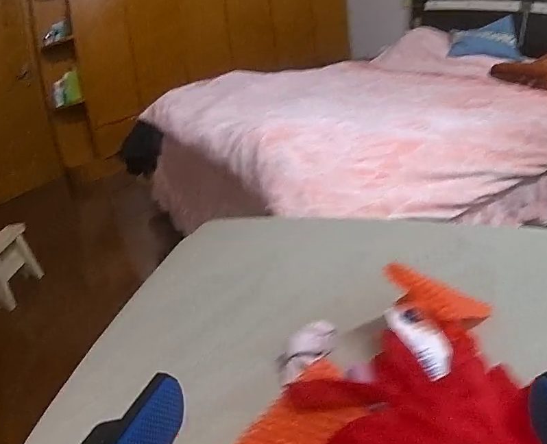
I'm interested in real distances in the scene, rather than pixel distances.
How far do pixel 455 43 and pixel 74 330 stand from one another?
7.893ft

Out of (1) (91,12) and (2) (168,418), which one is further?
(1) (91,12)

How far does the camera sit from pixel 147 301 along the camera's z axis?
50.5 cm

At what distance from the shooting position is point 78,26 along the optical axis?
2.532 m

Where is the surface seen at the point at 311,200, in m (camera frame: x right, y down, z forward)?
(0.063, -0.036, 0.706)

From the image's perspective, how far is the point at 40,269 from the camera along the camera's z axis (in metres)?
1.770

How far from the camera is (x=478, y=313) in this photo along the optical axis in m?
0.347

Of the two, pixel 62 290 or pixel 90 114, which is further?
pixel 90 114

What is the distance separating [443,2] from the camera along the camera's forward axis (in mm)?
2484

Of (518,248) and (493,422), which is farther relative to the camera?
(518,248)

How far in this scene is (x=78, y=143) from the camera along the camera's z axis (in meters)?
3.030

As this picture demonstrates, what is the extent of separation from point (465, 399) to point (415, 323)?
108 mm

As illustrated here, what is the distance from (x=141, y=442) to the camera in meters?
0.088

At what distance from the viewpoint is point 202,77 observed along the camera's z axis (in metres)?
3.138

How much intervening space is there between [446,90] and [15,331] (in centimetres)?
189.5

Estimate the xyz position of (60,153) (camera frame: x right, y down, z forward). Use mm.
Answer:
(-1723, -571, 3048)

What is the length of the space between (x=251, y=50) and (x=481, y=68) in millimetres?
1957

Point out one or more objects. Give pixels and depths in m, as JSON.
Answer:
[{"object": "wooden wardrobe", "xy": [136, 33], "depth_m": 2.763}, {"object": "small stool", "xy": [5, 273], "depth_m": 1.578}, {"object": "grey-covered table", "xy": [218, 307], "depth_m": 0.468}, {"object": "pink bed", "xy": [410, 136], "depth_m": 0.869}]
